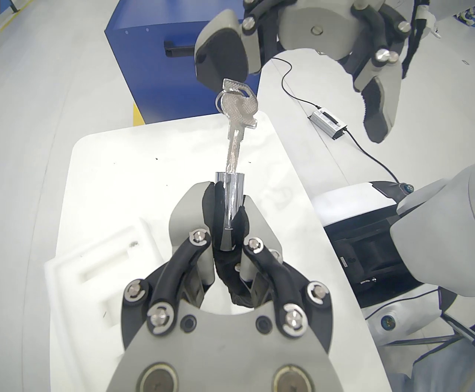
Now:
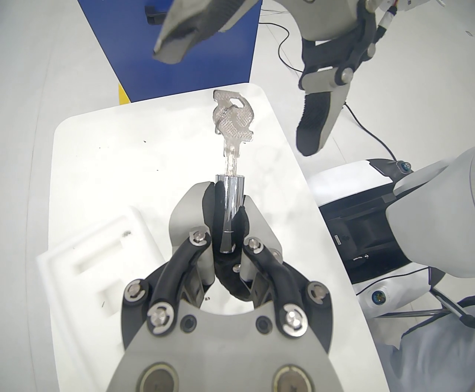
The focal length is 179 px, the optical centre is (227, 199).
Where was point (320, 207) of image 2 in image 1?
[324, 227]
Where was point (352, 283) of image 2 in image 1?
[361, 306]
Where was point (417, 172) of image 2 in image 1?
[418, 190]
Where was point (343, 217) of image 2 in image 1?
[348, 238]
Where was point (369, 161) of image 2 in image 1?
[371, 183]
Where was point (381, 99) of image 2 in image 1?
hidden
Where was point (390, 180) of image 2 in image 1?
[394, 202]
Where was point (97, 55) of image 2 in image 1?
[115, 82]
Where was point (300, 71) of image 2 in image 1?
[303, 100]
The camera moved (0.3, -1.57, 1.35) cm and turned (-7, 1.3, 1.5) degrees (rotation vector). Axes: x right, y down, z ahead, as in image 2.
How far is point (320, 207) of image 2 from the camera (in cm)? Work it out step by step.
Same point in image 1: (324, 227)
Lens distortion: small
Corrected for the turn = (324, 227) rotated by (7, -1.3, -1.5) degrees = (318, 202)
Shift in y = 202 - 207 = -5 px, too small to triangulate
Estimated depth: about 71.4 cm
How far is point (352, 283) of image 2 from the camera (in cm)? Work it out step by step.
Same point in image 1: (361, 306)
Lens distortion: too large to triangulate
Estimated depth: about 60.3 cm
